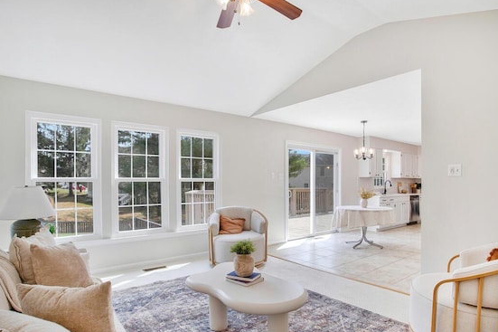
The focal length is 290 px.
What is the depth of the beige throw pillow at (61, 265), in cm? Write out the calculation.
Edge pixels: (32, 268), (88, 269)
Physical size ≈ 33.7 cm
Size in pixels = √((88 − 32)² + (269 − 268)²) = 56 px
Distance from the camera = focal length × physical size / size in pixels = 290 × 33.7 / 56 = 174.5 cm
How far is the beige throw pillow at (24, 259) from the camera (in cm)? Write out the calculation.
Edge pixels: (32, 235), (32, 284)
Physical size ≈ 29.2 cm
Size in pixels = 284 − 235 = 49 px
Distance from the camera = focal length × physical size / size in pixels = 290 × 29.2 / 49 = 172.8 cm
